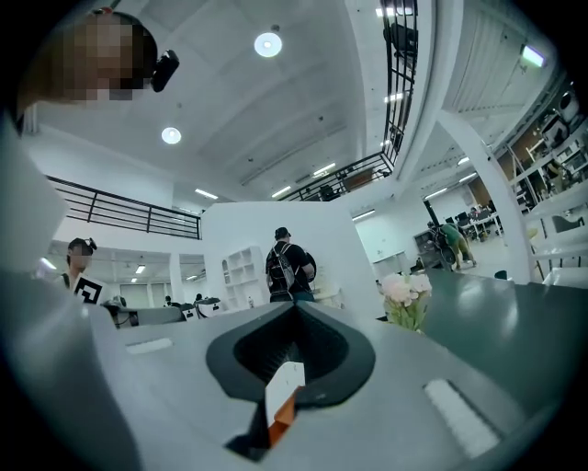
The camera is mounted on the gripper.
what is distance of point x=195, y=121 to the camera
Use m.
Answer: ~3.100 m
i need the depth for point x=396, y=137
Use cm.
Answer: ~251.8 cm
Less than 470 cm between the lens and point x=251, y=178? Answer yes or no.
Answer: No
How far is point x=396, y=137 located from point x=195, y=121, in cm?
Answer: ~578.6 cm
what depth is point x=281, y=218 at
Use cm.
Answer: ~262.6 cm
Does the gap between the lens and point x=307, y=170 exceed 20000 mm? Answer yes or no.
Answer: No
